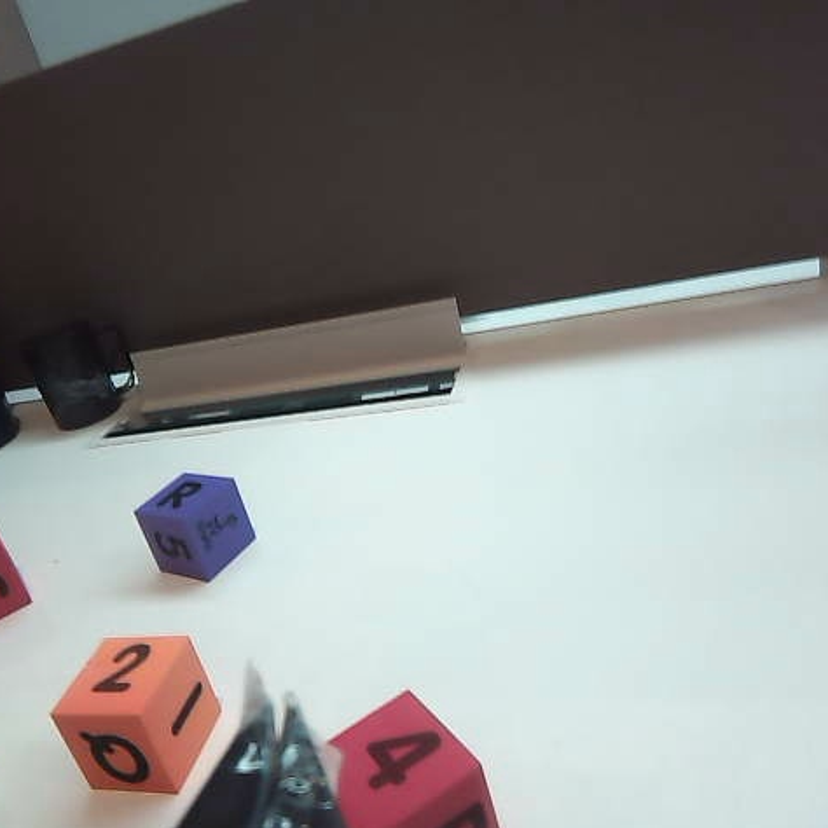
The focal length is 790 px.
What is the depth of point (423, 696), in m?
0.388
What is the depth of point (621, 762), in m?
0.326
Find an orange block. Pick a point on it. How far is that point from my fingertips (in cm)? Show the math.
Where the fingertips would meet: at (276, 725), depth ≈ 9.6 cm
Orange block: at (137, 710), depth ≈ 35.8 cm
Ahead = object depth - fingertip depth = 35.8 - 9.6 = 26.2 cm
Right of the fingertips ≈ -8.7 cm
Down from the fingertips ≈ 9.5 cm
Total distance = √(ahead² + right² + down²) = √(26.2² + (-8.7)² + 9.5²) = 29.2 cm
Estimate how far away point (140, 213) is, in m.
0.822
